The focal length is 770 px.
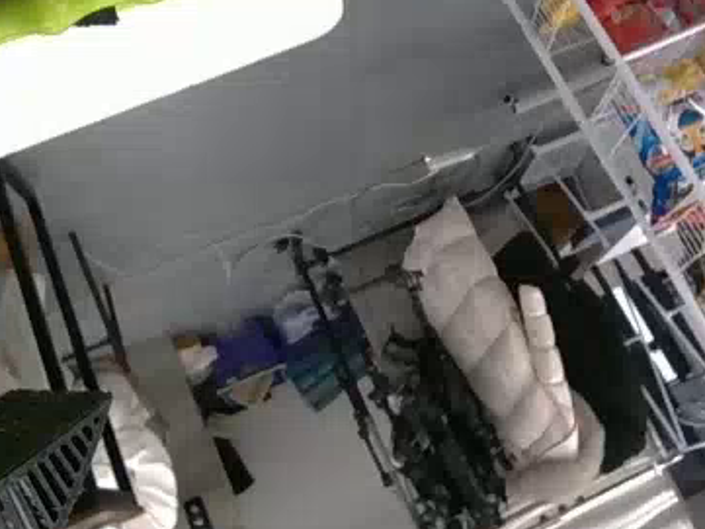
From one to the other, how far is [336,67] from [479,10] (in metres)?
0.486

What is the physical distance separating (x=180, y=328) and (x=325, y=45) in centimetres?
212.0

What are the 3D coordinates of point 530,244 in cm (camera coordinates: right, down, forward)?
(82.0, -9.3, 351.9)

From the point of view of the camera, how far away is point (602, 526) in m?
3.572

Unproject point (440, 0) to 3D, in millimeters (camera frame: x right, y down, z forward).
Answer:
(262, -787, 2229)

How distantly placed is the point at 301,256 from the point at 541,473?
4.565 ft

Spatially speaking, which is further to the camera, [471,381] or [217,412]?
[217,412]

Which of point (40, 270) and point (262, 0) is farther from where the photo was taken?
point (40, 270)

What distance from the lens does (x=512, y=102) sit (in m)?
2.993

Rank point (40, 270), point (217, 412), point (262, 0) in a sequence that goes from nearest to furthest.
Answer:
point (262, 0)
point (40, 270)
point (217, 412)

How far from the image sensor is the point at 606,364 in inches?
125.95

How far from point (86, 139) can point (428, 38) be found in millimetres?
1082

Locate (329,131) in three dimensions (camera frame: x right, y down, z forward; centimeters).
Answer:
(-8.1, -47.1, 269.2)

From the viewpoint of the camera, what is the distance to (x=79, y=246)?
2.578 meters

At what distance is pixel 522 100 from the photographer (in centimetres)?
297.8

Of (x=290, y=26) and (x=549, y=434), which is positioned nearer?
(x=290, y=26)

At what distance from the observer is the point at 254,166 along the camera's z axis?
2720mm

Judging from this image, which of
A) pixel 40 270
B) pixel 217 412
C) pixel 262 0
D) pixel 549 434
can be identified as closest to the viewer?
pixel 262 0

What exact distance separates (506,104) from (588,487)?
5.742 feet

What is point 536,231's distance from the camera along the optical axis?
3854 mm

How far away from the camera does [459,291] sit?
3.286 m

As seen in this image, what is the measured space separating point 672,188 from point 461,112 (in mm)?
1564

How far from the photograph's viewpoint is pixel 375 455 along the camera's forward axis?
3512mm
